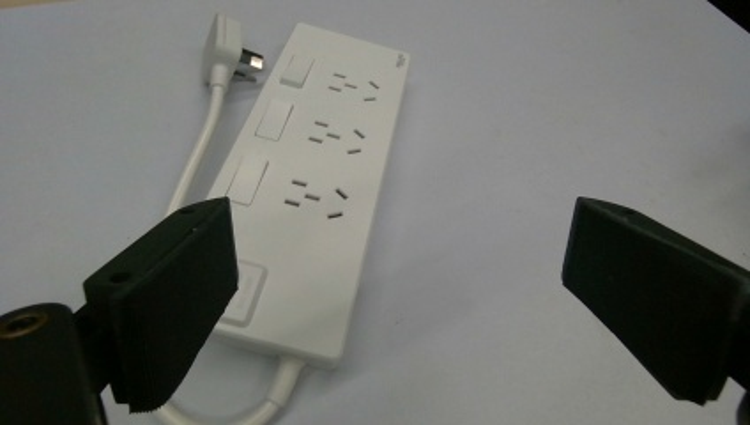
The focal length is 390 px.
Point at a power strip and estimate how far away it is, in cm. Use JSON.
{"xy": [301, 174], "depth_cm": 21.0}
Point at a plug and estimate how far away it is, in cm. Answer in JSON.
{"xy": [230, 61], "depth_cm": 24.0}
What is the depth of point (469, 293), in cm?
21.8
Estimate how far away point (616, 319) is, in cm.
8.4
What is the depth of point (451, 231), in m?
0.235
